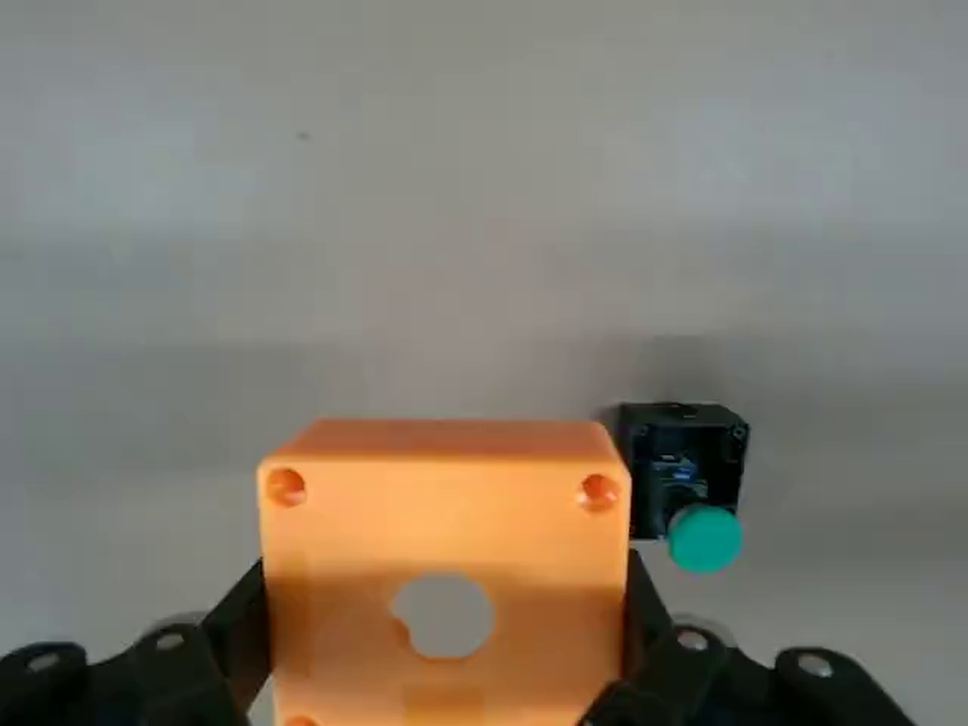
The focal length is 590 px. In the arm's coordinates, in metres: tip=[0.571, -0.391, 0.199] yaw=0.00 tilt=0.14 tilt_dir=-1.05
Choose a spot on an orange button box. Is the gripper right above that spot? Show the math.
Orange button box: at (445, 522)
Going straight down, the gripper lands at: (455, 561)
Gap right in the picture ≈ -0.002 m
Gap up in the picture ≈ 0.028 m
Picture right, in the arm's axes = (cos(yaw), sin(yaw)) = (cos(0.00), sin(0.00)) = (1.000, 0.000)
Picture up, in the arm's axes = (-sin(yaw), cos(yaw)) = (0.000, 1.000)
Move = gap right · picture right + gap up · picture up = -0.002 · (1.000, 0.000) + 0.028 · (0.000, 1.000) = (-0.002, 0.028) m
New position = tip + move = (0.571, -0.391) + (-0.002, 0.028) = (0.569, -0.363) m
Length of the move = √((-0.002)² + 0.028²) = 0.028 m
Lined up (within 0.02 m)? 0.028 ≥ 0.02, so no
